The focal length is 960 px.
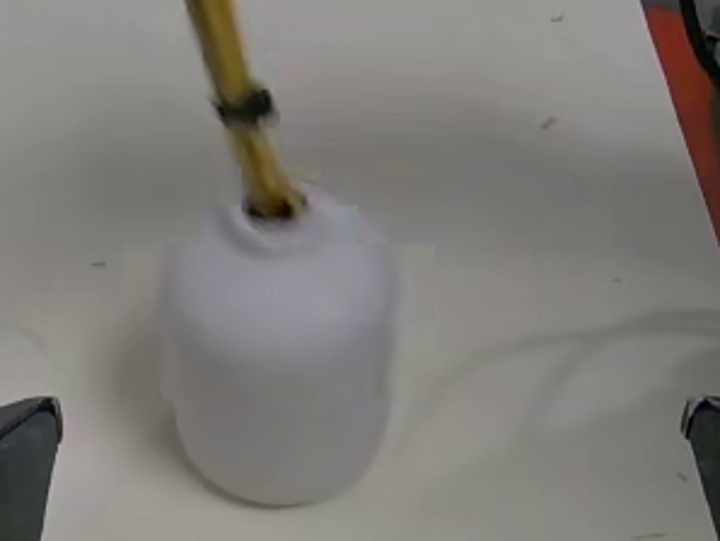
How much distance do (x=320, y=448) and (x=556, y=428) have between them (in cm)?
8.9

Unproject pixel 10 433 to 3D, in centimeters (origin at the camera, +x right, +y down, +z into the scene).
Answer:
(-3.2, 1.5, 8.5)

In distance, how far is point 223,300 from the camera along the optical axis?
0.245 meters

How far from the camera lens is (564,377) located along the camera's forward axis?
336 mm

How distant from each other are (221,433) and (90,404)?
74mm

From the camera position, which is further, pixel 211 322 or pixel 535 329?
pixel 535 329

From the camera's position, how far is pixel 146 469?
11.67 inches

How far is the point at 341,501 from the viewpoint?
29.3cm

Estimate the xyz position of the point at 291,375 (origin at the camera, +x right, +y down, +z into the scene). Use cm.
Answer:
(-1.9, 2.8, 25.1)

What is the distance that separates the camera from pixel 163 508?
0.939 feet

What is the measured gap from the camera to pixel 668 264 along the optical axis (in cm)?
38.4

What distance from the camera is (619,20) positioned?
0.529m

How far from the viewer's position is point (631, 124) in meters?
0.457

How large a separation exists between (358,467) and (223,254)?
8.8 cm

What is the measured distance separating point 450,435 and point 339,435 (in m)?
0.052

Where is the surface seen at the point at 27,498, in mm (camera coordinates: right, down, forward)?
(-32, 22, 89)

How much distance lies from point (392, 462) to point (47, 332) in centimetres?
13.5

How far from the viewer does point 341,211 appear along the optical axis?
0.268 m
